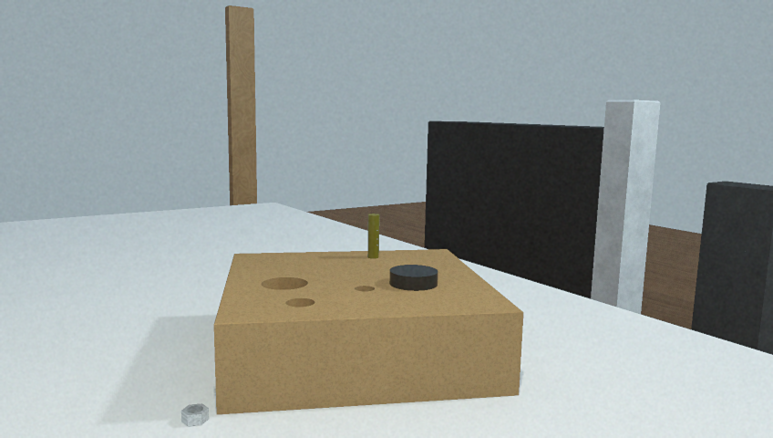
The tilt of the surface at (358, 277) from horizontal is 0 deg.
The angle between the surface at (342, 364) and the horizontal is 90 deg.
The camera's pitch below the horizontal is 10 deg.
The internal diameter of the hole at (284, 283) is 3.2 cm.
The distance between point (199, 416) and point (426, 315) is 13.9 cm.
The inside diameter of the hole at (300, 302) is 1.8 cm.
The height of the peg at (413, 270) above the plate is 1.0 cm.
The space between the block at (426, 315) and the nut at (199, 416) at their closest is 0.6 cm.
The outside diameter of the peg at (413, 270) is 3.4 cm.
